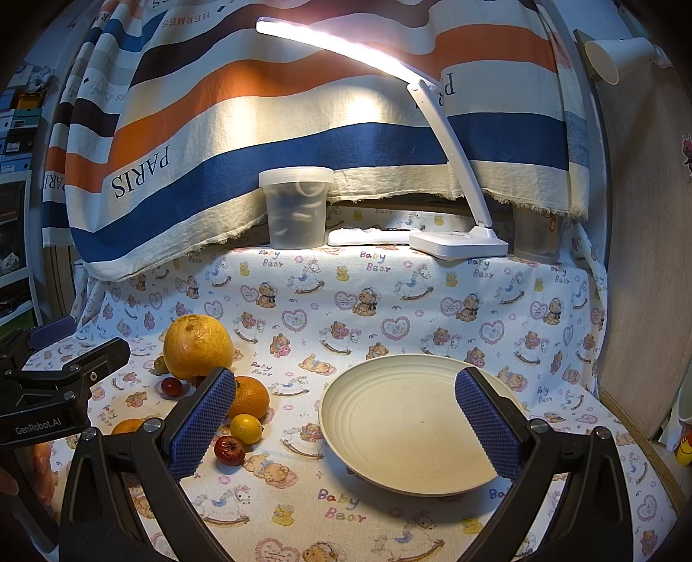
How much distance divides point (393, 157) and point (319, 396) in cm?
32.8

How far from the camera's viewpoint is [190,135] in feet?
0.880

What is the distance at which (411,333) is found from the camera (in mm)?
325

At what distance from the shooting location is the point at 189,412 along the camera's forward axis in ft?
0.230

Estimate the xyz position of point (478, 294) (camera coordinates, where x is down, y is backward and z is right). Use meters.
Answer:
(0.003, -0.301, 0.163)

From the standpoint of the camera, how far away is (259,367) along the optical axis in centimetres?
32.2

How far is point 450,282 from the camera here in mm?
302

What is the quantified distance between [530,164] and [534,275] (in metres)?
0.142

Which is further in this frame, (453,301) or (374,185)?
(374,185)

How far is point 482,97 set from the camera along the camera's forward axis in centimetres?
22.6

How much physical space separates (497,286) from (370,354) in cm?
18.5

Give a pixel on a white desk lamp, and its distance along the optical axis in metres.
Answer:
(465, 173), 0.289 metres

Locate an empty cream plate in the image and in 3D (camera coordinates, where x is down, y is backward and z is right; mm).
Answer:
(389,432), at (127, -213, 39)

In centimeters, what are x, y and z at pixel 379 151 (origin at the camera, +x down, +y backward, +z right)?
(-19.1, -32.4, 4.6)

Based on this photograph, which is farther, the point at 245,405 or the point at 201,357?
the point at 201,357

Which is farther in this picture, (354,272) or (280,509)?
(354,272)

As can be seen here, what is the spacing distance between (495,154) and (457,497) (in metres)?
0.349

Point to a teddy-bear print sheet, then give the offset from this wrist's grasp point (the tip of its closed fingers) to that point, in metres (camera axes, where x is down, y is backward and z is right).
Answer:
(389, 303), offset (-0.023, -0.191, 0.052)

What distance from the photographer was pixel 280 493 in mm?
151

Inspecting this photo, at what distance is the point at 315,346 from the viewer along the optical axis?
0.345 metres
